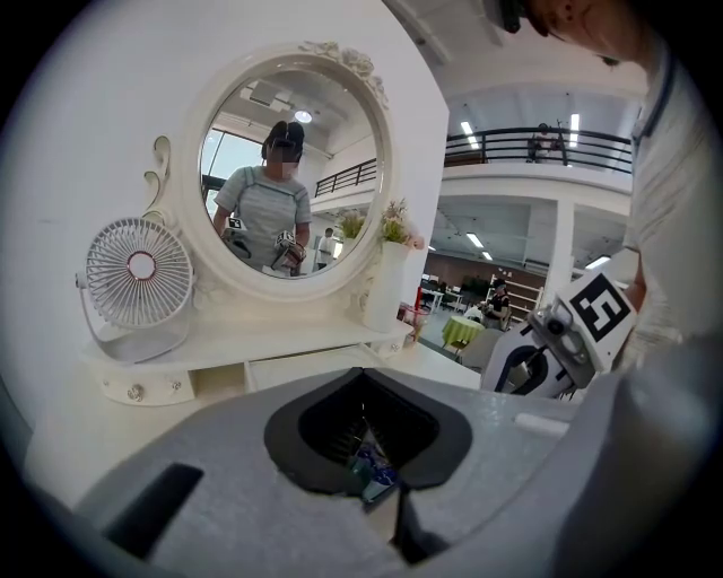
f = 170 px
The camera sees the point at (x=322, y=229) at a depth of 0.435 m.
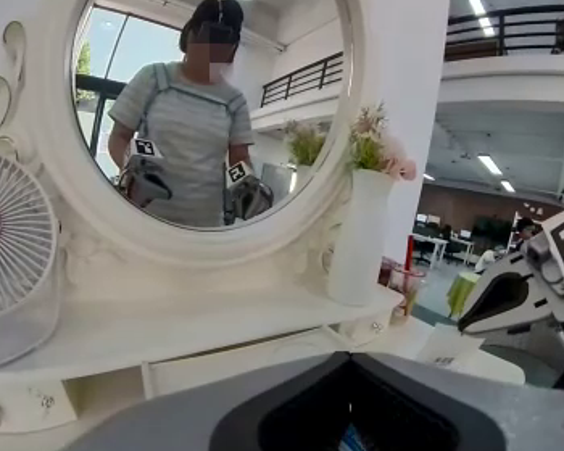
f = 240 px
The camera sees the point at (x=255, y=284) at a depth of 0.430 m.
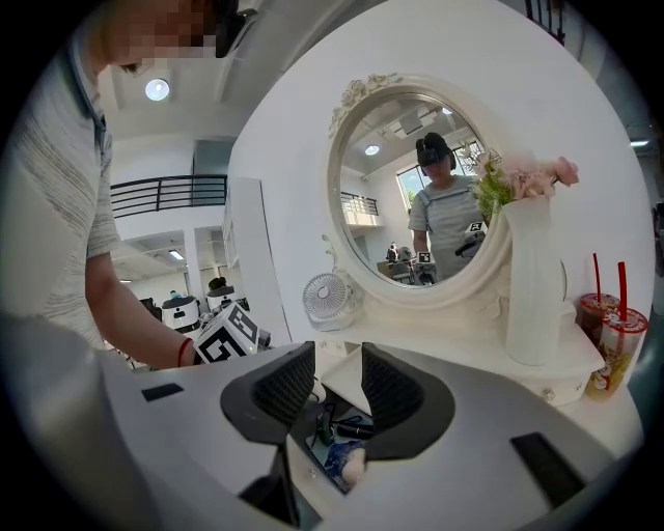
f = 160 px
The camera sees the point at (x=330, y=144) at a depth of 0.471 m.
